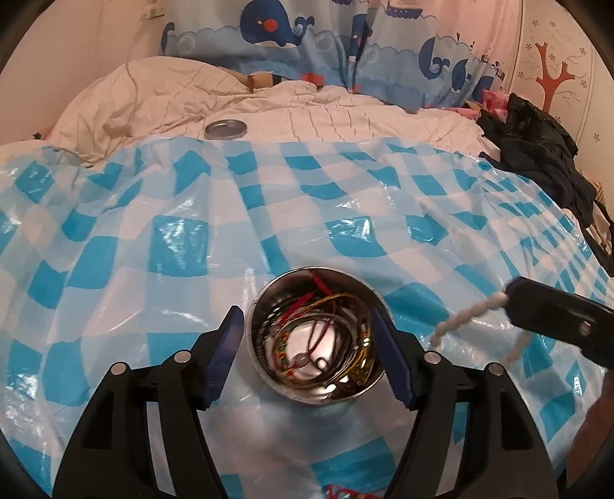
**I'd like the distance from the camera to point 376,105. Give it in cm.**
69.5

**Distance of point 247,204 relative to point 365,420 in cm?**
26.0

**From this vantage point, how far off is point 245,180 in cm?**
32.7

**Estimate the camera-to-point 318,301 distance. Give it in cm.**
18.8

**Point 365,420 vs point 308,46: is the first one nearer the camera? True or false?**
true

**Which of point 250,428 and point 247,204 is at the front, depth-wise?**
point 250,428

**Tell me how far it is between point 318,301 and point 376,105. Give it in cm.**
78.6

